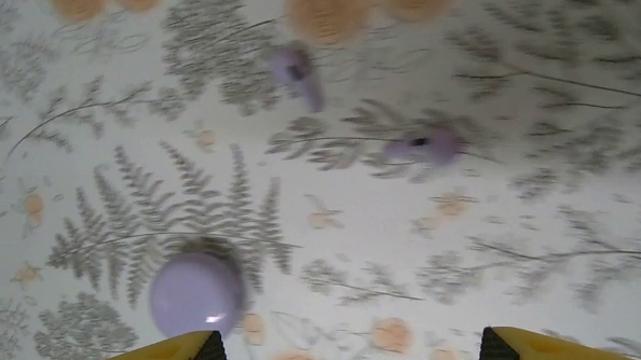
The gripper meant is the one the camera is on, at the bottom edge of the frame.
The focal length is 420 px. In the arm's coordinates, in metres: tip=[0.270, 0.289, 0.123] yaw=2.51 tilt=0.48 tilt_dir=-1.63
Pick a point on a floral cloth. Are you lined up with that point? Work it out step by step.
Floral cloth: pixel (356, 243)
Spot straight below the gripper: (413, 254)
Error right in the image ≈ -0.028 m
Error up in the image ≈ 0.004 m
Image right, in the arm's axes = (cos(yaw), sin(yaw)) = (cos(2.51), sin(2.51)) = (-0.807, 0.590)
Image up, in the arm's axes = (-sin(yaw), cos(yaw)) = (-0.590, -0.807)
Move = error right × image right + error up × image up = -0.028 × (-0.807, 0.590) + 0.004 × (-0.590, -0.807) = (0.020, -0.020) m
Goal = tip + move = (0.270, 0.289) + (0.020, -0.020) = (0.290, 0.269) m
Distance to move = √(0.020² + (-0.020)²) = 0.028 m
Lined up (within 0.02 m)? 0.028 ≥ 0.02, so no
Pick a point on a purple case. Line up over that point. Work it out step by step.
Purple case: pixel (196, 293)
Spot straight below the gripper: (413, 254)
Error right in the image ≈ -0.106 m
Error up in the image ≈ -0.021 m
Image right, in the arm's axes = (cos(yaw), sin(yaw)) = (cos(2.51), sin(2.51)) = (-0.807, 0.590)
Image up, in the arm's axes = (-sin(yaw), cos(yaw)) = (-0.590, -0.807)
Move = error right × image right + error up × image up = -0.106 × (-0.807, 0.590) + (-0.021) × (-0.590, -0.807) = (0.098, -0.046) m
Goal = tip + move = (0.270, 0.289) + (0.098, -0.046) = (0.368, 0.243) m
Distance to move = √(0.098² + (-0.046)²) = 0.108 m
Lined up to begin with (within 0.02 m)? 0.108 ≥ 0.02, so no
